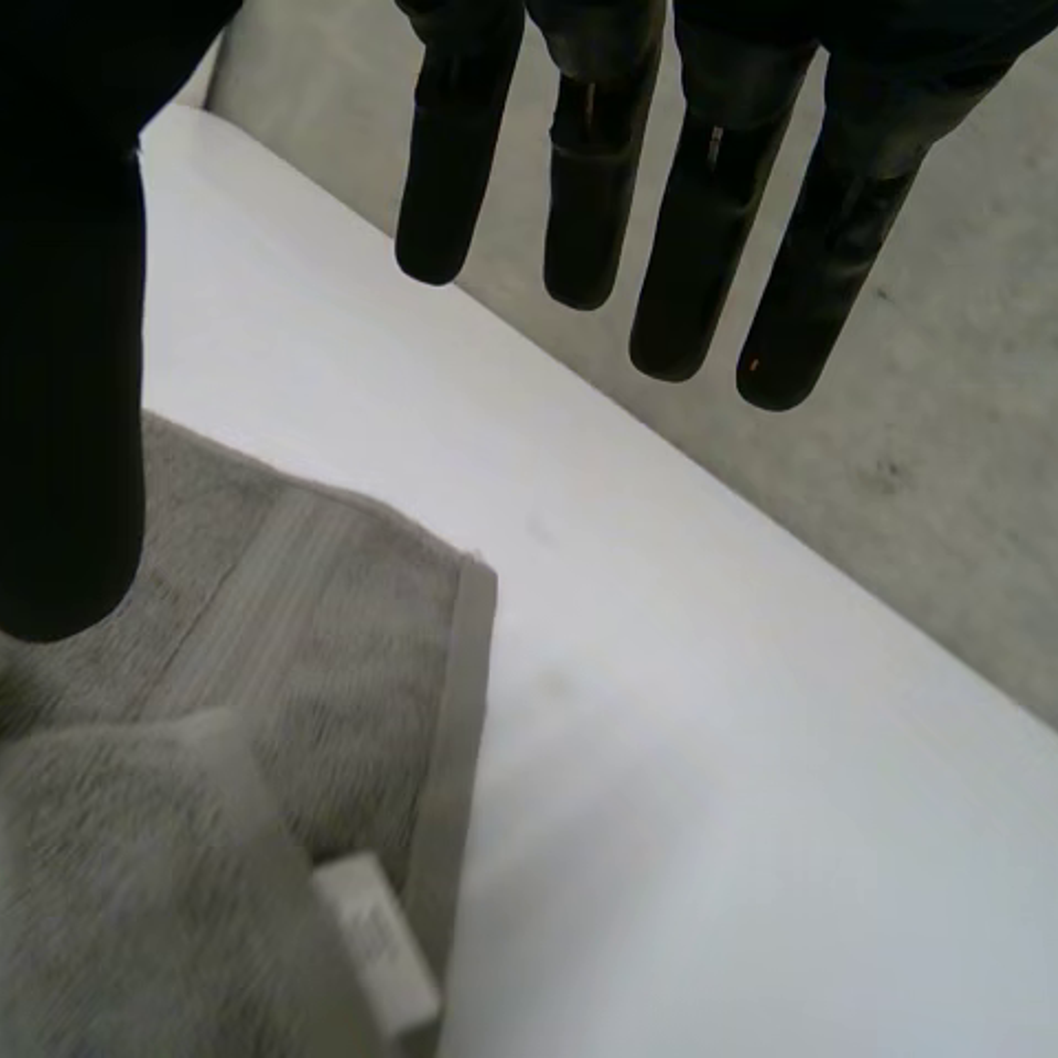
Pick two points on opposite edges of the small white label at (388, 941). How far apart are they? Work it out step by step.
True span ≈ 1.7 cm
Endpoints: (350, 959), (410, 932)
Span in the image = sqrt((410 - 350)^2 + (959 - 932)^2) = 66 px
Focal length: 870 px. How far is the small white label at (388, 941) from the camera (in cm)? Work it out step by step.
Distance from the camera = focal length * true span / span in the image = 870 * 1.7 / 66 = 22.4 cm
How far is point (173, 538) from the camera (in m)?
0.322
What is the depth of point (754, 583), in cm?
53.5
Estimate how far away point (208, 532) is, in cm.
33.3
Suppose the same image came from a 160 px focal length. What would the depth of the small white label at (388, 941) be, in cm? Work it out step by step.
Distance from the camera = focal length * true span / span in the image = 160 * 1.7 / 66 = 4.1 cm
